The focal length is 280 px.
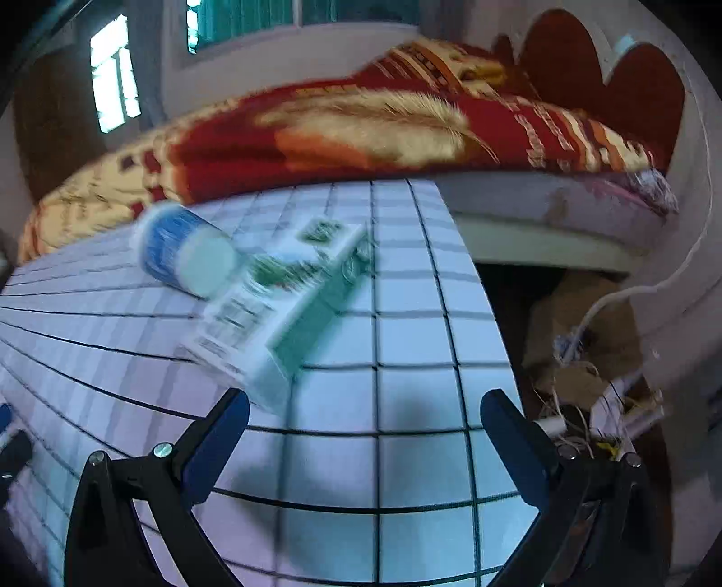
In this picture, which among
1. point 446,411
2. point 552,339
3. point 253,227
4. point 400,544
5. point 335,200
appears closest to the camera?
point 400,544

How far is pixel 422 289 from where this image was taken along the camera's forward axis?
0.19 m

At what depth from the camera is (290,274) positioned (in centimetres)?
15.1

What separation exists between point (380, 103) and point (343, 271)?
301mm

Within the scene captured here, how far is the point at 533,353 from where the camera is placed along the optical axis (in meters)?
0.59

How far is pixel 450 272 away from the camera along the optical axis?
0.672 feet

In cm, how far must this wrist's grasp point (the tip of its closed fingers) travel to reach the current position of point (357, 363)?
2.7

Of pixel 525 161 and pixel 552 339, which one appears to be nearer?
pixel 525 161

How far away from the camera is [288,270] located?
0.15 m

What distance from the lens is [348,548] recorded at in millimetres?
89

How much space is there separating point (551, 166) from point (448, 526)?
1.523 ft

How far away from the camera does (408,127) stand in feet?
0.98

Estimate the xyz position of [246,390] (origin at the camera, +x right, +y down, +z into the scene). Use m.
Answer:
(-0.056, 0.038, 0.119)

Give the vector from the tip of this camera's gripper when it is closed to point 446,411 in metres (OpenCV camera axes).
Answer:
(0.042, 0.016, 0.004)

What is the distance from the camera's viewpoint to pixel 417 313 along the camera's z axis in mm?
178

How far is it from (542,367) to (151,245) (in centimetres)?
72.7

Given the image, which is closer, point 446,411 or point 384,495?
point 384,495

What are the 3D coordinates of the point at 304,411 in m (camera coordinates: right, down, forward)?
(-0.032, 0.052, 0.136)

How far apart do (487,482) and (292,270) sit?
154 millimetres

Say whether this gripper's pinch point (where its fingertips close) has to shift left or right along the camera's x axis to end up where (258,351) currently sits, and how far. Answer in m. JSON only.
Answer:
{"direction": "left", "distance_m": 0.050}

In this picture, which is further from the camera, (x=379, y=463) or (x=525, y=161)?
(x=525, y=161)

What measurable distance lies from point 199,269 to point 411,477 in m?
0.18

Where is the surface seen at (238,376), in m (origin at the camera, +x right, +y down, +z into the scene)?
(-0.056, 0.029, 0.111)

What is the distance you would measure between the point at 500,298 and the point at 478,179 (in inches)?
20.52

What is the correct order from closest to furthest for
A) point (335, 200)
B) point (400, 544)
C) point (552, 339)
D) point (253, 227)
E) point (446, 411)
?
point (400, 544) < point (446, 411) < point (253, 227) < point (335, 200) < point (552, 339)

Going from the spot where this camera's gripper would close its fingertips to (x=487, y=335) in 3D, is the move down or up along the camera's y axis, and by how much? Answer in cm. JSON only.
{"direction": "up", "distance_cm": 2.1}

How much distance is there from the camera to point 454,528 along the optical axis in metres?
0.09
